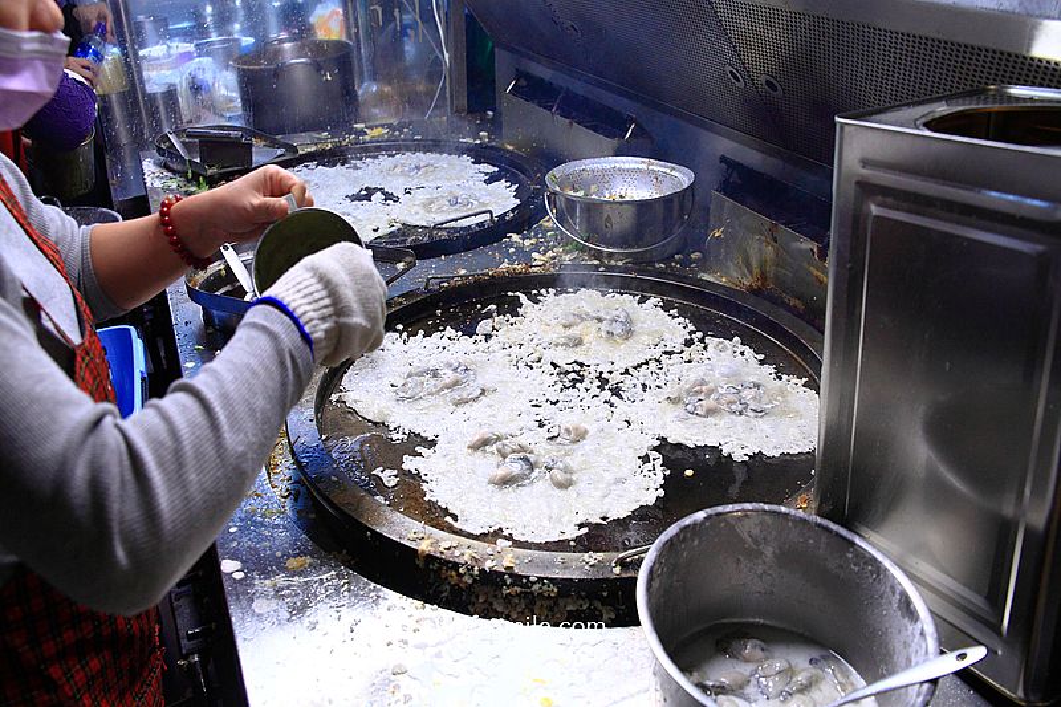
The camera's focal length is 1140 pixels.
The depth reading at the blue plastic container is 4.3 feet.
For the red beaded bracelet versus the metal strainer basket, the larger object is the metal strainer basket.
